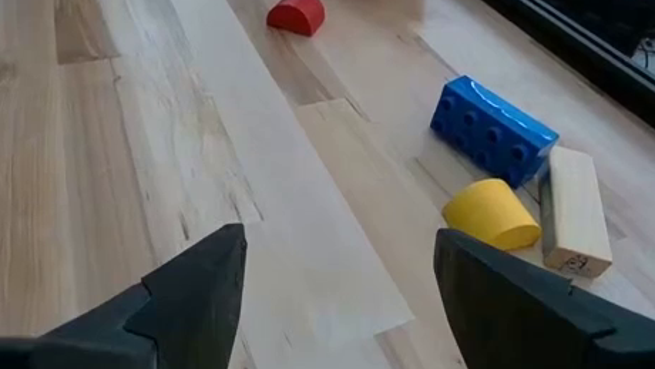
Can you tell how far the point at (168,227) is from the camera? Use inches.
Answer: 8.5 in
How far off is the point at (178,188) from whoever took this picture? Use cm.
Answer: 23.3 cm
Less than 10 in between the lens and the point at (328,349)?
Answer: Yep
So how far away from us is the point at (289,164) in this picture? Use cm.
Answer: 25.3 cm
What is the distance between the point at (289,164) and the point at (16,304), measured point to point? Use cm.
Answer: 14.1 cm
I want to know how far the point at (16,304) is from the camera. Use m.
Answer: 0.181 m
